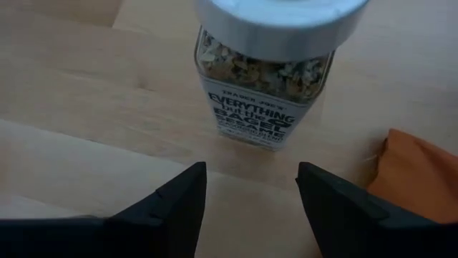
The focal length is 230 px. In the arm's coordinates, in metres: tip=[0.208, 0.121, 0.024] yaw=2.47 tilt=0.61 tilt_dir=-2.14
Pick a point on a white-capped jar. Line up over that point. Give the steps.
White-capped jar: at (265, 68)
Going straight down, the gripper lands at: (252, 173)
Gap right in the image ≈ 0.003 m
Gap up in the image ≈ 0.025 m
Image right, in the arm's axes = (cos(yaw), sin(yaw)) = (cos(2.47), sin(2.47)) = (-0.783, 0.622)
Image up, in the arm's axes = (-sin(yaw), cos(yaw)) = (-0.622, -0.783)
Move = gap right · image right + gap up · image up = 0.003 · (-0.783, 0.622) + 0.025 · (-0.622, -0.783) = (-0.018, -0.018) m
New position = tip + move = (0.208, 0.121) + (-0.018, -0.018) = (0.190, 0.103) m
Length of the move = √((-0.018)² + (-0.018)²) = 0.025 m
Already lined up (within 0.02 m)? 0.025 ≥ 0.02, so no
